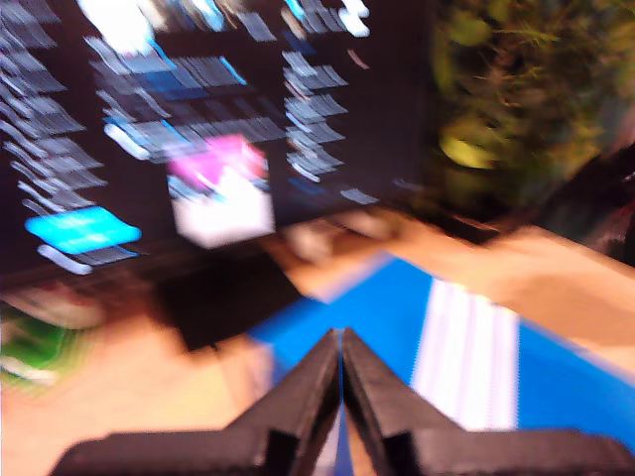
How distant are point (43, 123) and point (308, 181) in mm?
265

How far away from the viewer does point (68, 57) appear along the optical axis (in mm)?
371

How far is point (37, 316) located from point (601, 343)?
2.229 ft

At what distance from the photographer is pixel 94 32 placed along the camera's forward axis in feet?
1.225

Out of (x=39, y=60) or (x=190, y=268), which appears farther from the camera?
(x=190, y=268)

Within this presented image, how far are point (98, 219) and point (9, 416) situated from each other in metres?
0.217

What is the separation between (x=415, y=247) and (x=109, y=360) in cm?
47.8

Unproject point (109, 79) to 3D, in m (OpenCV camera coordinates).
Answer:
(-0.190, -0.146, 0.392)

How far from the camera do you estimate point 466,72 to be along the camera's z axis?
0.674m

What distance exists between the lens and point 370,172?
57.0 cm

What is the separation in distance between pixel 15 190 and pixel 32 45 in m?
0.121

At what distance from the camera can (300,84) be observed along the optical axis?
1.577 feet

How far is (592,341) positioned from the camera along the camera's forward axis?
576 mm

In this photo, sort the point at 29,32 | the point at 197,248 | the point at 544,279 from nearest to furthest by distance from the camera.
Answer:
the point at 29,32, the point at 197,248, the point at 544,279

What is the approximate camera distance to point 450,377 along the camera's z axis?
1.194 feet

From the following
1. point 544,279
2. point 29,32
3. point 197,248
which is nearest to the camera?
point 29,32

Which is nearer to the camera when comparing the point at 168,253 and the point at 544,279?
the point at 168,253

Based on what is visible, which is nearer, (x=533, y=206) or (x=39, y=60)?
(x=39, y=60)

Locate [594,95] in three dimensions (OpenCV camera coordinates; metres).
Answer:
(0.395, -0.226, 0.671)

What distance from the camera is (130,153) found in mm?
423

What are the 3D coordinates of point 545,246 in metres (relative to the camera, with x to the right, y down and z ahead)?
(0.372, -0.001, 0.776)

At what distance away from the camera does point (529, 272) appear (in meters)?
0.706

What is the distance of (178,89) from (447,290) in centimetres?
32.9
